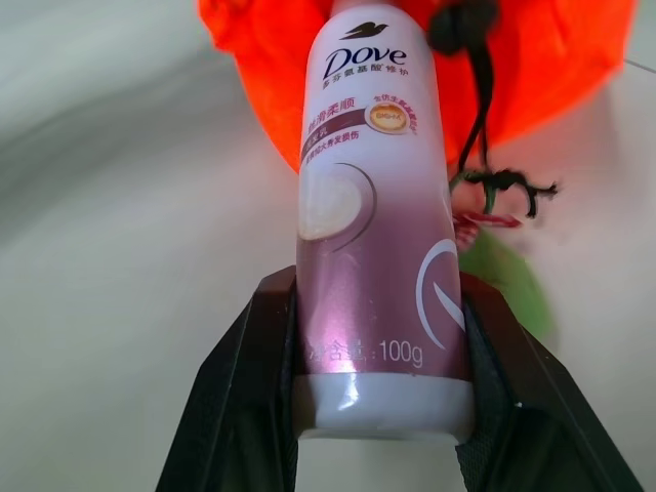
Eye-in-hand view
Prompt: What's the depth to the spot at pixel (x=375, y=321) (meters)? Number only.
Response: 0.067

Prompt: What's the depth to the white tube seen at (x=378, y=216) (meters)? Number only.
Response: 0.076

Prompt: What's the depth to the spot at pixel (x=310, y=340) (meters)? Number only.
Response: 0.071

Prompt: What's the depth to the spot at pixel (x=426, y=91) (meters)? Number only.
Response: 0.100

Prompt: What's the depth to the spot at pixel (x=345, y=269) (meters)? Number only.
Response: 0.073

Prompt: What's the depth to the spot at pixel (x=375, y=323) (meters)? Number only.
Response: 0.067

